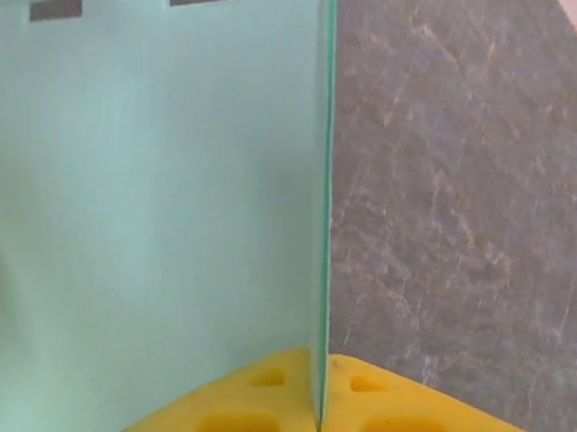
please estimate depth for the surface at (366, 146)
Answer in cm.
Roughly 28.6 cm from the viewpoint.

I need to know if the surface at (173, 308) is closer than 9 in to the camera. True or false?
True.

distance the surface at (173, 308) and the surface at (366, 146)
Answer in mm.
Just about 156 mm.

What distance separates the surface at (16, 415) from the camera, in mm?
About 173 mm.

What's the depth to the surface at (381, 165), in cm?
The camera is 29.0 cm from the surface at (381, 165).

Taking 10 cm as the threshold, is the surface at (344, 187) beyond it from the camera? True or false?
True.

